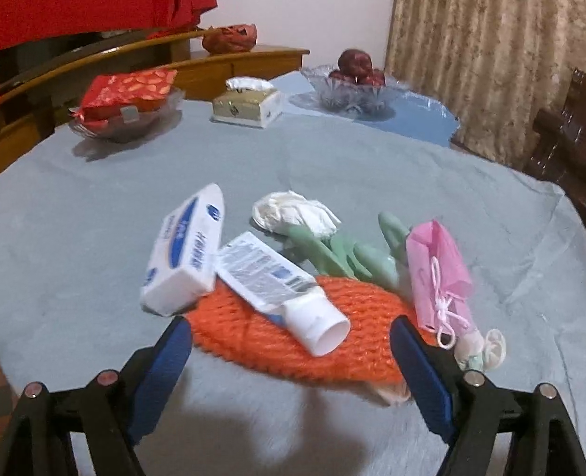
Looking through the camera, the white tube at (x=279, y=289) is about 181 millimeters away.
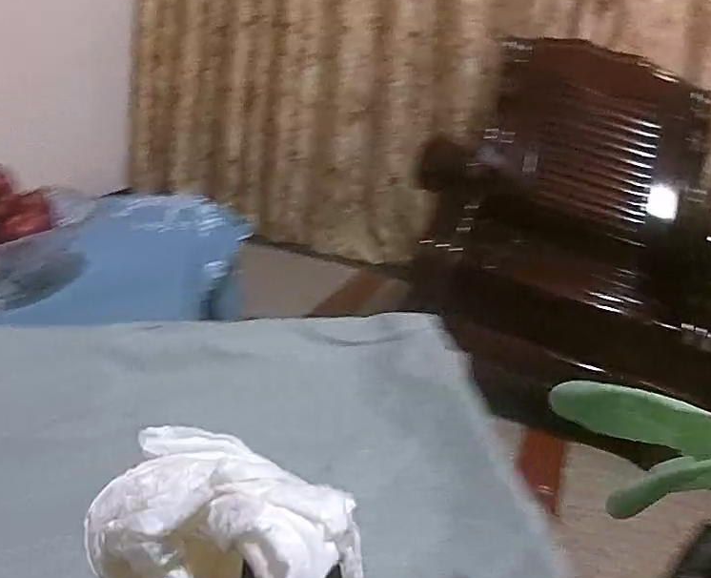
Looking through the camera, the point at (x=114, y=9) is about 2195 millimeters away.
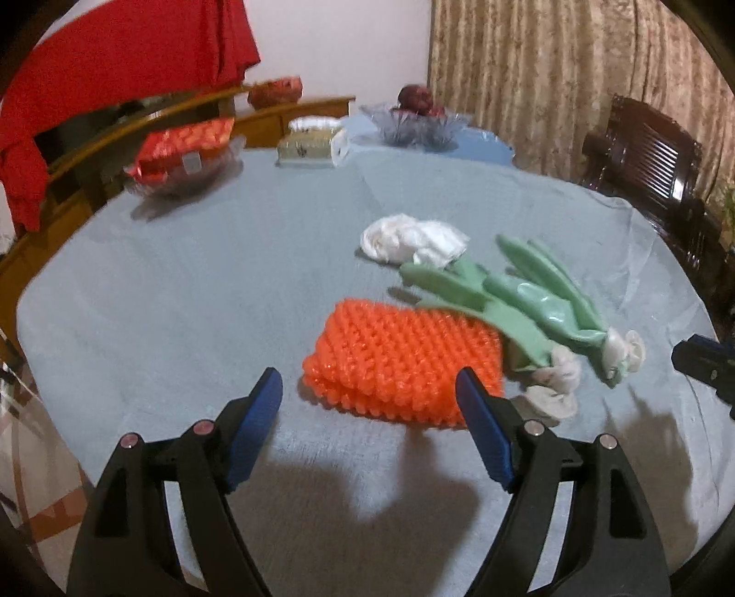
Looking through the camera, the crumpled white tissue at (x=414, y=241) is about 219 millimeters away.
